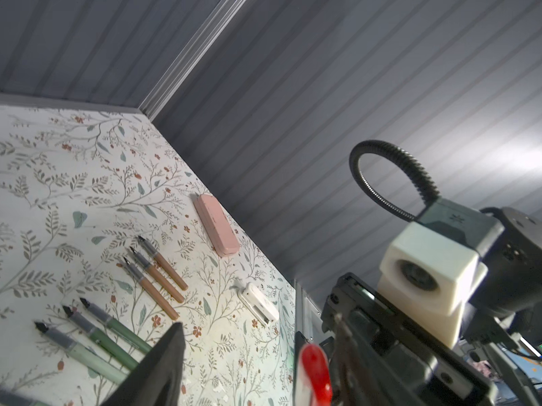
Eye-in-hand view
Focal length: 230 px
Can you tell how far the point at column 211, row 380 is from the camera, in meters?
0.343
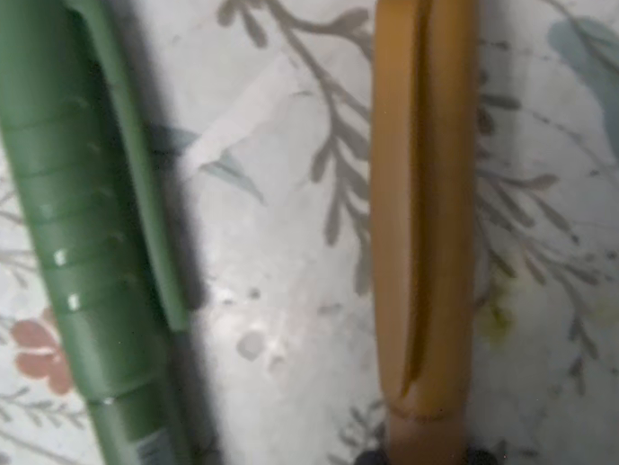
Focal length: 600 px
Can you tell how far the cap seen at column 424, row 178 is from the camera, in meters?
0.075
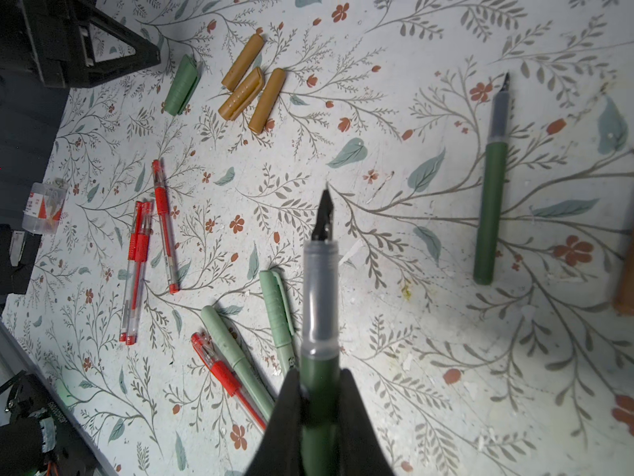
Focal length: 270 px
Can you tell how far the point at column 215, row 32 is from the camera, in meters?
0.310
